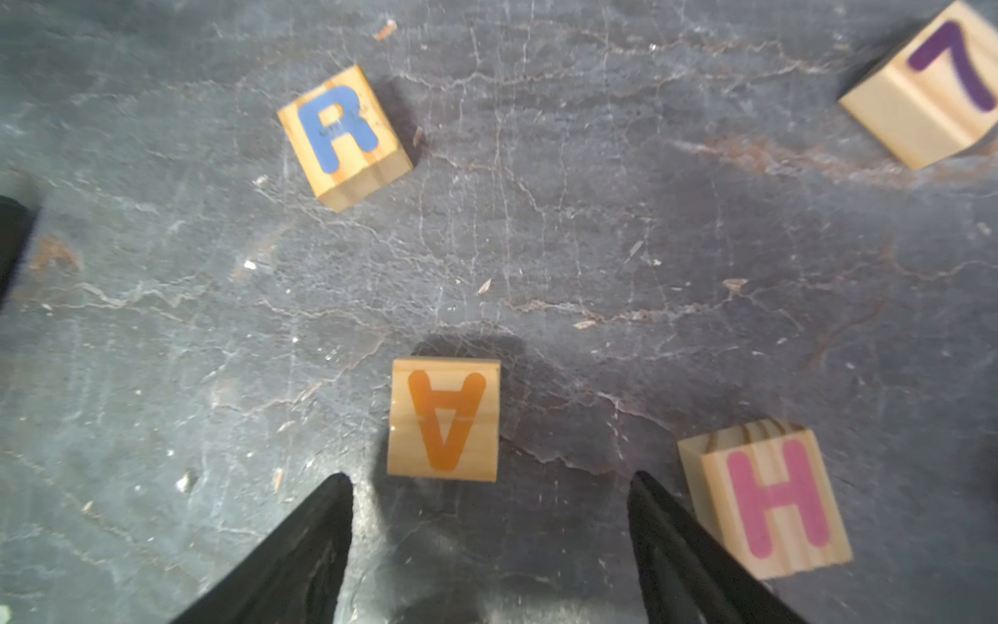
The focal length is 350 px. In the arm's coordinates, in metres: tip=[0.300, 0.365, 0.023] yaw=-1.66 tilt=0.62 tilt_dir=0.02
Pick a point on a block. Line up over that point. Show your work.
Block: pixel (443, 419)
Spot straight below the gripper: (495, 485)
Error right in the picture ≈ -0.014 m
Error up in the picture ≈ 0.020 m
Picture right, in the arm's axes = (cos(yaw), sin(yaw)) = (cos(-1.66), sin(-1.66)) = (-0.089, -0.996)
Picture up, in the arm's axes = (-sin(yaw), cos(yaw)) = (0.996, -0.089)
Move = error right * picture right + error up * picture up = -0.014 * (-0.089, -0.996) + 0.020 * (0.996, -0.089) = (0.021, 0.012) m
Target = tip + move = (0.300, 0.365) + (0.021, 0.012) = (0.321, 0.377) m
Distance to move = sqrt(0.021^2 + 0.012^2) = 0.024 m
Lined up before the move (within 0.02 m)? 0.024 >= 0.02, so no
